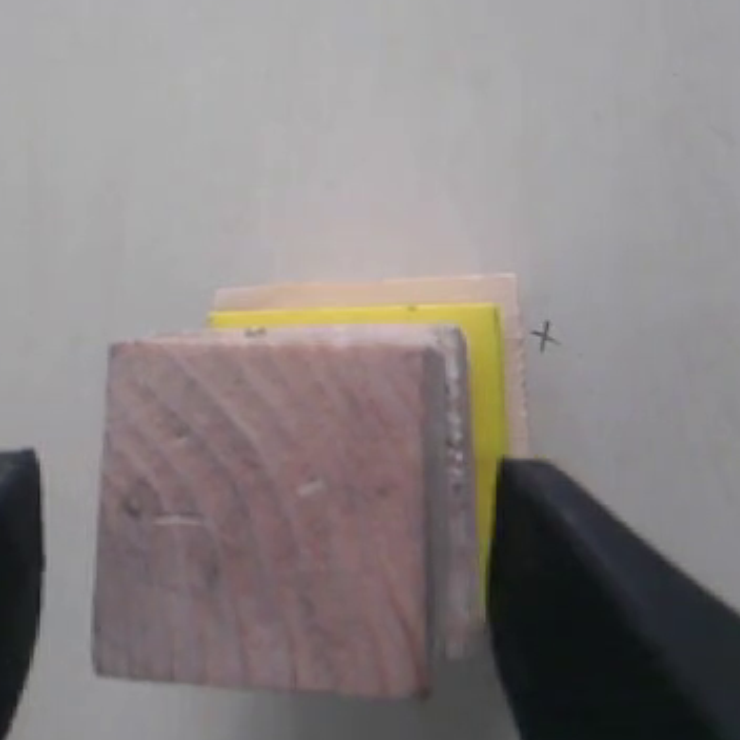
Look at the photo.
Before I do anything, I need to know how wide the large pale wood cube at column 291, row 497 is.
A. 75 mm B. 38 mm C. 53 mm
B

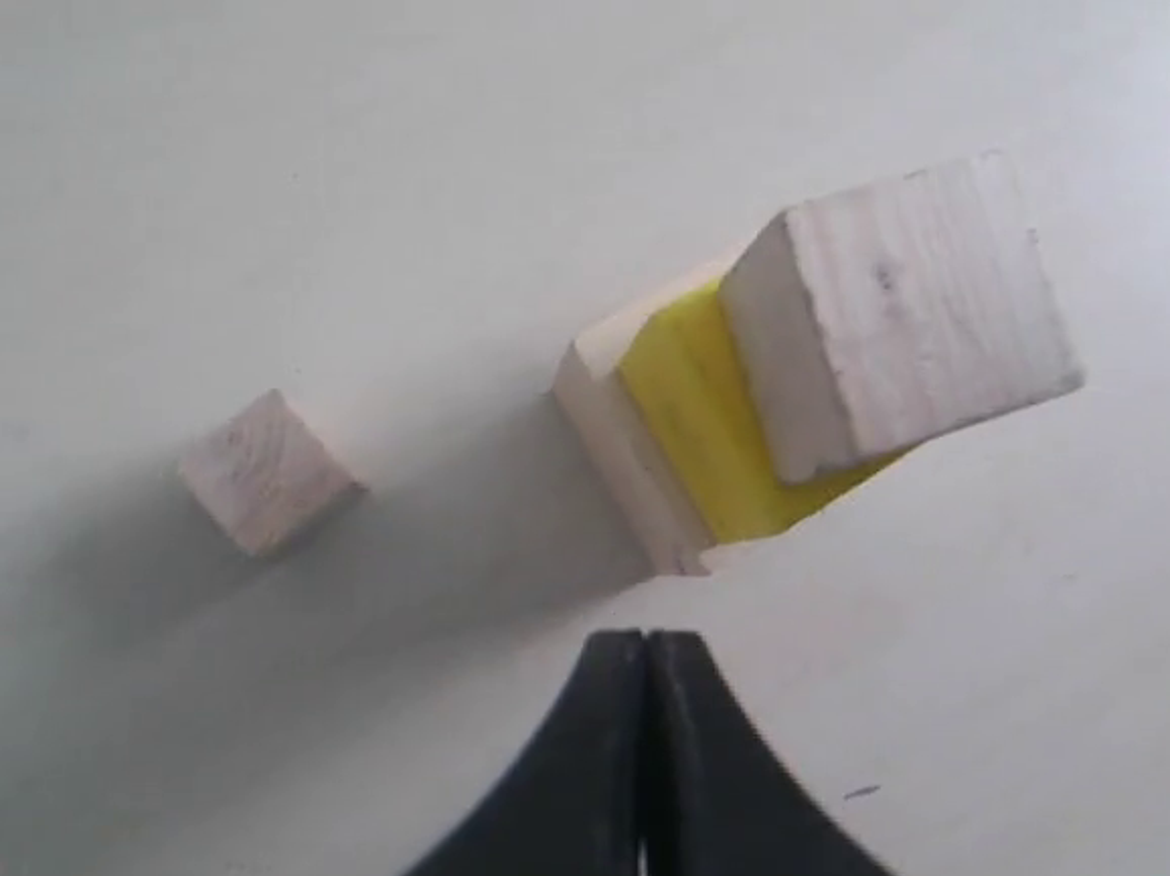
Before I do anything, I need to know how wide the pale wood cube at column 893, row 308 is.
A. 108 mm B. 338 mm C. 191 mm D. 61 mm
D

